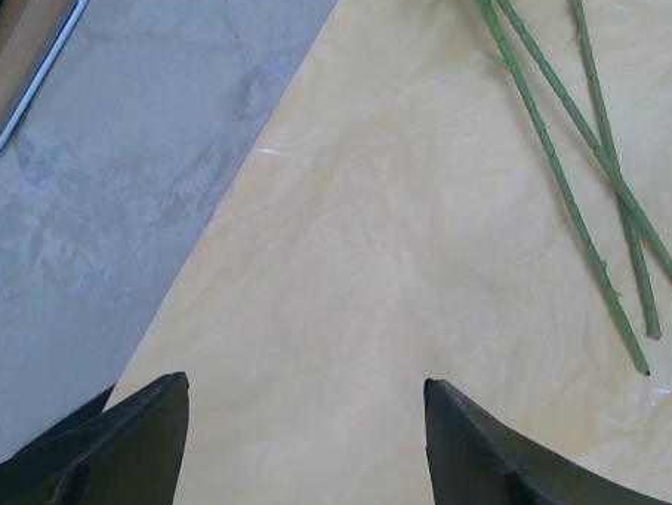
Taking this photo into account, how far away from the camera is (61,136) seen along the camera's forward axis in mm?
360

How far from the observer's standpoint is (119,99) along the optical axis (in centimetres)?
35.6

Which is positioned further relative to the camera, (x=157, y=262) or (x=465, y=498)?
(x=157, y=262)

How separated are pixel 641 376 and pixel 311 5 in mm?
275

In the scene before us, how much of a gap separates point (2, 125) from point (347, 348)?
0.826 ft

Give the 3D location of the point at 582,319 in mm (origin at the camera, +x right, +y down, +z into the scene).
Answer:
(132, 36, 306)

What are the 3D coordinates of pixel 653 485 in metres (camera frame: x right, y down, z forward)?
(0.169, 0.124, 0.296)

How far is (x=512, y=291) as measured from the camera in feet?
1.03

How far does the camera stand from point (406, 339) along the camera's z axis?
32.0 cm

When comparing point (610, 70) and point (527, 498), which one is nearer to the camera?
point (527, 498)

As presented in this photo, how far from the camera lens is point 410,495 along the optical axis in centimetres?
31.5

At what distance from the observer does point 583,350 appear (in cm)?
30.6

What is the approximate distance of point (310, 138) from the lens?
13.16 inches

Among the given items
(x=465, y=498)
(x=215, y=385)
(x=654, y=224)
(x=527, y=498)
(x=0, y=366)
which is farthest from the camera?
(x=0, y=366)

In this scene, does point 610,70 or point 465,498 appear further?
point 610,70

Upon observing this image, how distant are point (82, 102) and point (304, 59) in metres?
0.14

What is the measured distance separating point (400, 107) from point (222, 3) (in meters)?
0.12

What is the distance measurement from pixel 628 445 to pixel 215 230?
0.26 metres

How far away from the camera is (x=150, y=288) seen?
13.62 inches

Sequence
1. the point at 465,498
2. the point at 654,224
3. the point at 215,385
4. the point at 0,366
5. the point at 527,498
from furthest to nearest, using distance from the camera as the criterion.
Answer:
the point at 0,366, the point at 215,385, the point at 654,224, the point at 465,498, the point at 527,498

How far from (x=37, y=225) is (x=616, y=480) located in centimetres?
36.9

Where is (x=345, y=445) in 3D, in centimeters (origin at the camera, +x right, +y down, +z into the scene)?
(0.5, 10.9, 32.1)

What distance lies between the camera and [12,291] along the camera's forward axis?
36.0cm
